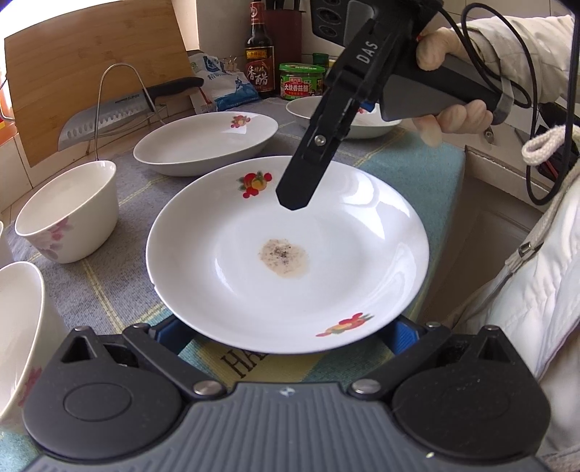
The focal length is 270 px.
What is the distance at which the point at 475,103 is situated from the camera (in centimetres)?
14.7

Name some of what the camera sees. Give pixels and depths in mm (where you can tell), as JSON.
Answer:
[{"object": "green-lidded jar", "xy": [300, 82], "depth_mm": 503}, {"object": "sauce bottle", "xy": [259, 54], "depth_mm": 487}, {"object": "white plate", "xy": [286, 254], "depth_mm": 178}, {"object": "wire rack", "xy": [97, 118]}, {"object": "cutting board", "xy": [94, 65], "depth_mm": 288}]

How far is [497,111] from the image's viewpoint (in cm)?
15.0

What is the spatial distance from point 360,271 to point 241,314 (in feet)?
0.249

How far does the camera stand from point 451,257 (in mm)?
595

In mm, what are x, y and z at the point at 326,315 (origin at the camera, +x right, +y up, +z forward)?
(21, -38, 141)

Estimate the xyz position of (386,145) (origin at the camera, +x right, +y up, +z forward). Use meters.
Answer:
(0.145, 0.143, 0.356)

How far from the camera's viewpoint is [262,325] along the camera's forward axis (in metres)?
0.134

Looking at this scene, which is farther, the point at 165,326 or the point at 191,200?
the point at 191,200

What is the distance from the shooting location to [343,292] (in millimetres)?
153

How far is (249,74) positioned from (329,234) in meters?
0.518

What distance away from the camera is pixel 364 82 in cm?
10.3

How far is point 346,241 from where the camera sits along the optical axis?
0.184m

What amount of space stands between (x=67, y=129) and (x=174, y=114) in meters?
0.268

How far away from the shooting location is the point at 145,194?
26.7 cm

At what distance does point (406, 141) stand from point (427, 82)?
0.810 feet

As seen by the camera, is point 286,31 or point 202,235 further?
point 286,31
